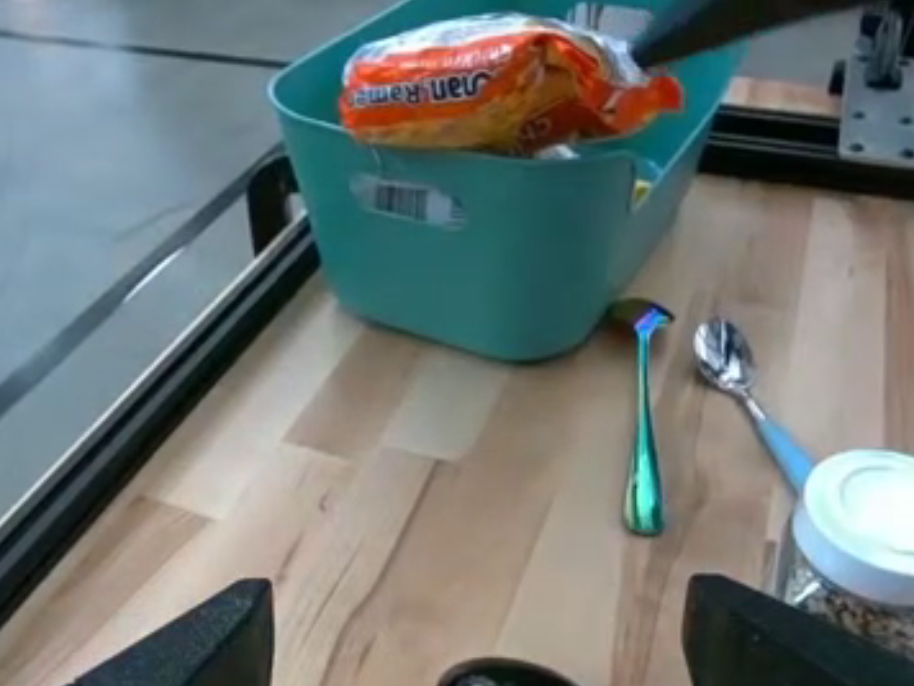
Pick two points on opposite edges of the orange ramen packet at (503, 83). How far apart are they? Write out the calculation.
Actual size: about 14.8 cm
Edges: (341, 74), (682, 93)
Size in the image = sqrt((682 - 341)^2 + (93 - 74)^2) = 342 px
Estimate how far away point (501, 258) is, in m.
0.37
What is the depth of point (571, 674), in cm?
30.4
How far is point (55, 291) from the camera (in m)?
2.10
